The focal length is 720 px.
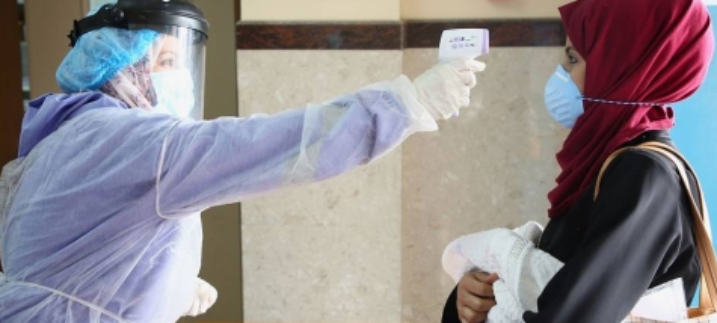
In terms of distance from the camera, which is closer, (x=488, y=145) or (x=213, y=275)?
(x=488, y=145)

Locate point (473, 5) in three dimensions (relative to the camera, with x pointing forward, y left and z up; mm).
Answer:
(2434, -384, 524)

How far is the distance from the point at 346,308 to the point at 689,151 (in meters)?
1.17

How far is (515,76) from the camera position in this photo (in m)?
2.42

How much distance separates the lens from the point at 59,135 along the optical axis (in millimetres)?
1230

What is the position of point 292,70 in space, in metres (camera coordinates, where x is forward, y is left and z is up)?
(2.31, 0.21, 0.29)

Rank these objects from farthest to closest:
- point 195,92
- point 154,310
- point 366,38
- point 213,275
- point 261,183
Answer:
point 213,275
point 366,38
point 195,92
point 154,310
point 261,183

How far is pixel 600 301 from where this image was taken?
1.04 meters

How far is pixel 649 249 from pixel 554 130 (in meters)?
1.45

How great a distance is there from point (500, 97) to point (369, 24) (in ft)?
1.69

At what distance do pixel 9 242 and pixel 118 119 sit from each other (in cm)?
32

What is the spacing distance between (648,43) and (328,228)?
4.58 feet

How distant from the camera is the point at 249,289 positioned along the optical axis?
7.98 feet

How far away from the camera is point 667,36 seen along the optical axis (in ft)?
3.88

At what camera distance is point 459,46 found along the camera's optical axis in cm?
114

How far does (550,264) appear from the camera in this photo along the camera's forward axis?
1162 mm

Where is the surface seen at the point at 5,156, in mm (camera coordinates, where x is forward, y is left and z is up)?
(2739, 1350, 20)

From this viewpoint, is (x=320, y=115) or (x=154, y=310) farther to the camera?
(x=154, y=310)

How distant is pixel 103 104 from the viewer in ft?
4.19

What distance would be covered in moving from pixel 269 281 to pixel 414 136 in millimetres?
696

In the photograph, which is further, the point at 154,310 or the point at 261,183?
the point at 154,310

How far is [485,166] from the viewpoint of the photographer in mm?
2493

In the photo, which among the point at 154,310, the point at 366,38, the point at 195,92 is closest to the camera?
the point at 154,310
